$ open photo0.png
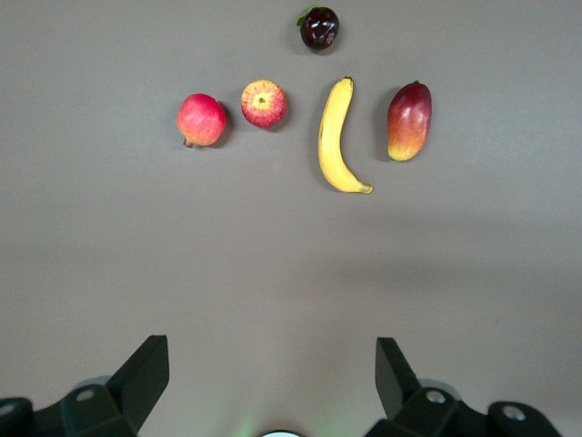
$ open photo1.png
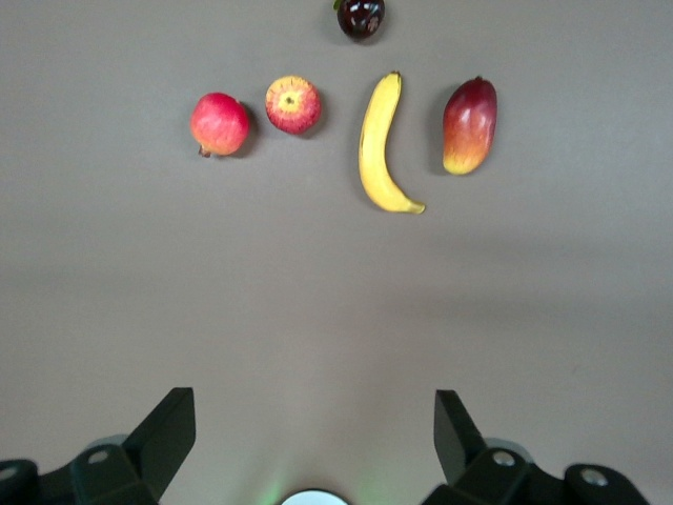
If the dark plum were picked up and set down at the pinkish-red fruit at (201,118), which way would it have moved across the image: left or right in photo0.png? Left.
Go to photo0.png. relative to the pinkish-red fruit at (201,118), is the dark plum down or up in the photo Up.
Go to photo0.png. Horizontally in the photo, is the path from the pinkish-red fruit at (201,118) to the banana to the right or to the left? Right.
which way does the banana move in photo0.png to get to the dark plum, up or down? Up.
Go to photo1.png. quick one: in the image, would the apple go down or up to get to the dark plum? Up.
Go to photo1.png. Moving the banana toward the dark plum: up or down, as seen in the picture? Up.
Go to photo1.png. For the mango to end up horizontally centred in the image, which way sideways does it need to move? Left.
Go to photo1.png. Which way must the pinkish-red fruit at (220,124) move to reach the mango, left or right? Right.
